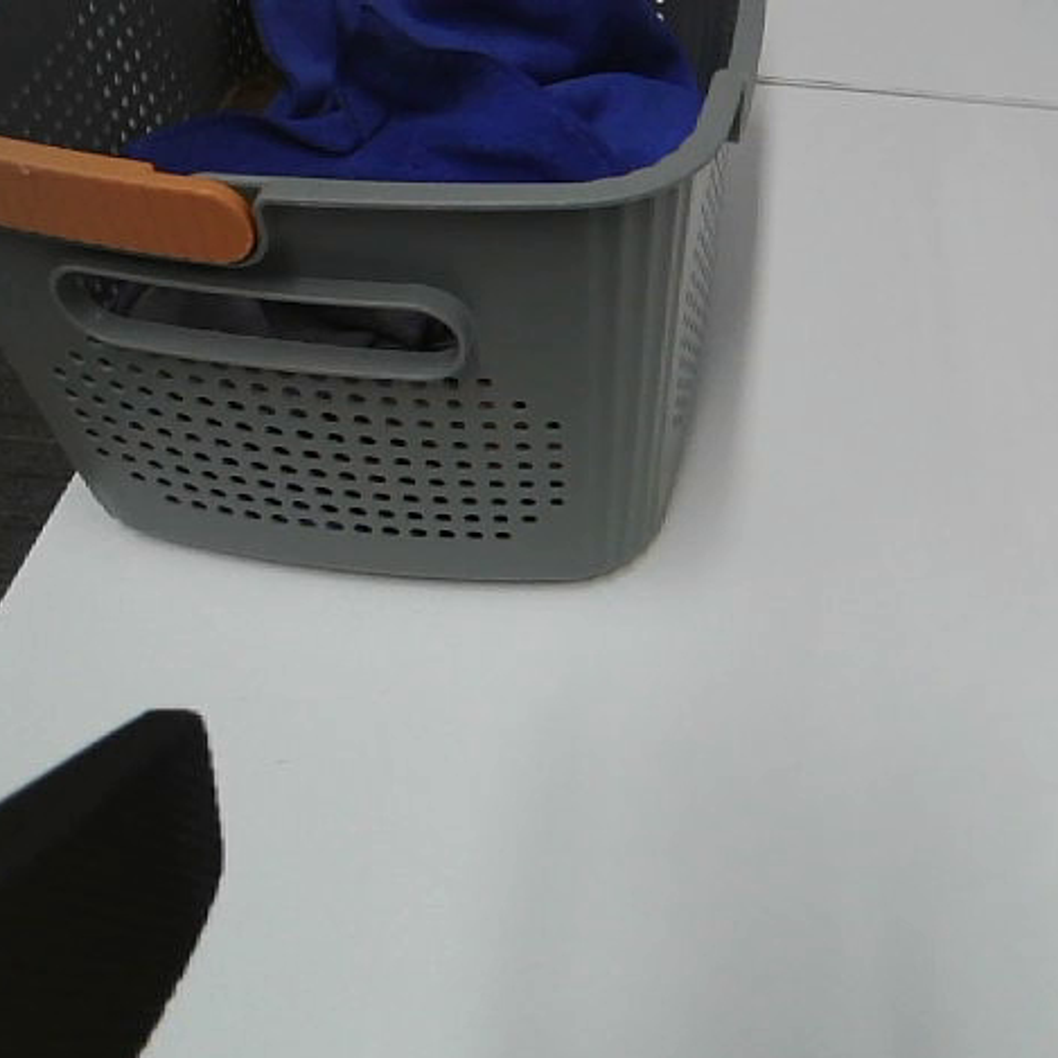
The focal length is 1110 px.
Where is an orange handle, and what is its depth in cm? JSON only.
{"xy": [86, 192], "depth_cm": 28.5}
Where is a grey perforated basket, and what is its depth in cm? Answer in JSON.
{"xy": [389, 427], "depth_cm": 35.8}
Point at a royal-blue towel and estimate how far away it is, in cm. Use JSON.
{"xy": [470, 89], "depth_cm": 49.4}
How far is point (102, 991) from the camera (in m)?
0.10
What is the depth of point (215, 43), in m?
0.55
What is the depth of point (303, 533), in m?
0.41
